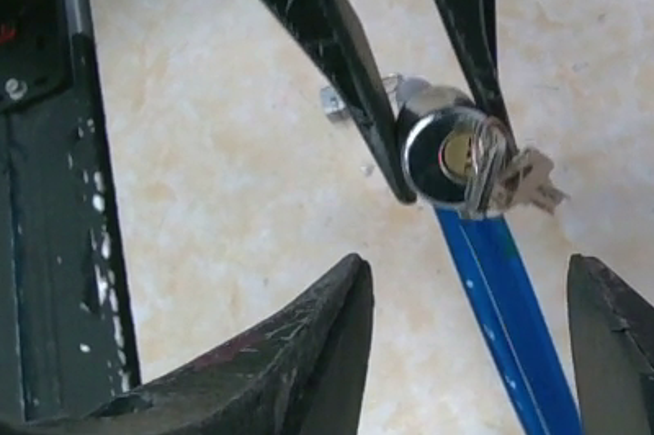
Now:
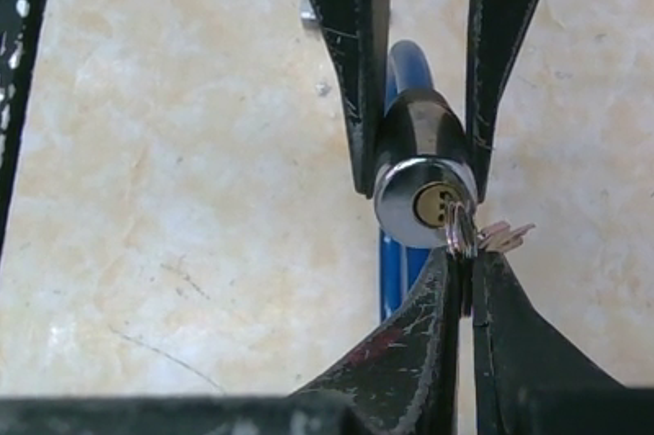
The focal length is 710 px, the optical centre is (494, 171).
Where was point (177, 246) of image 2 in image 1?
hidden
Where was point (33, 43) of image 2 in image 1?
[116, 229]
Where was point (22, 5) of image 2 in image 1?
[97, 201]
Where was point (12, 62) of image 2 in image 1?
[104, 252]
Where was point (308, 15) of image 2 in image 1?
[330, 108]
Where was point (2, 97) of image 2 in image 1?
[106, 284]
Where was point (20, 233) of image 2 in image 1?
hidden
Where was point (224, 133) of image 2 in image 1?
[296, 242]
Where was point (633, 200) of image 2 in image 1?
out of view
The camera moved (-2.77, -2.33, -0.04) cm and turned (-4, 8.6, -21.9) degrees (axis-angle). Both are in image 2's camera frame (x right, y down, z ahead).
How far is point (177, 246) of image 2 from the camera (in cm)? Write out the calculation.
Same point in image 1: hidden, so can't triangulate
Estimated depth ≈ 38.1 cm
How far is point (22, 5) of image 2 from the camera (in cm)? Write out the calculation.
Same point in image 1: (97, 201)
Lens distortion: too large to triangulate
Estimated depth ≈ 41.5 cm
